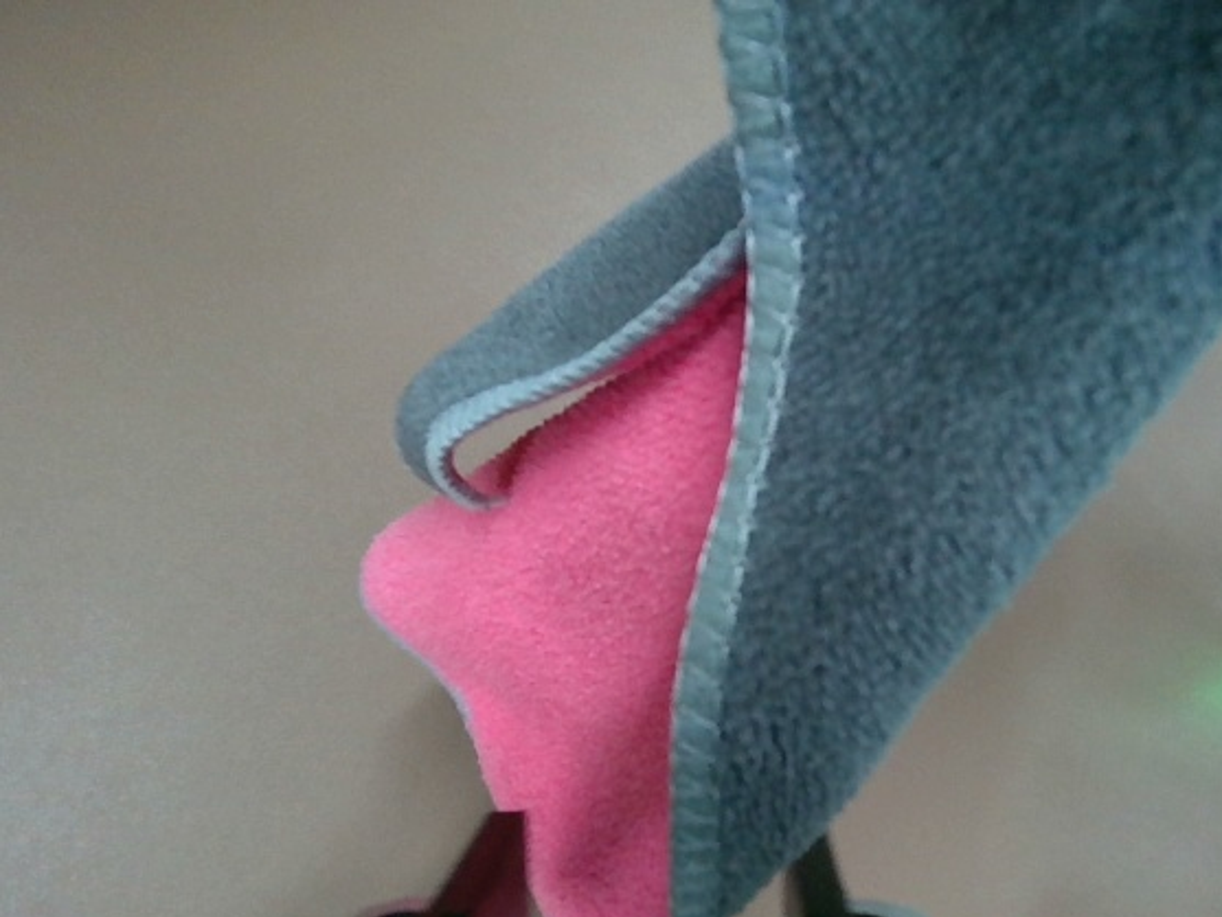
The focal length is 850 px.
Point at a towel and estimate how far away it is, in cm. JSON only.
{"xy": [885, 334], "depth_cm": 11.2}
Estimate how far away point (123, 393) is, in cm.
33.6
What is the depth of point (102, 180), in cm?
35.3
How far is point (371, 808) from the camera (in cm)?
33.8
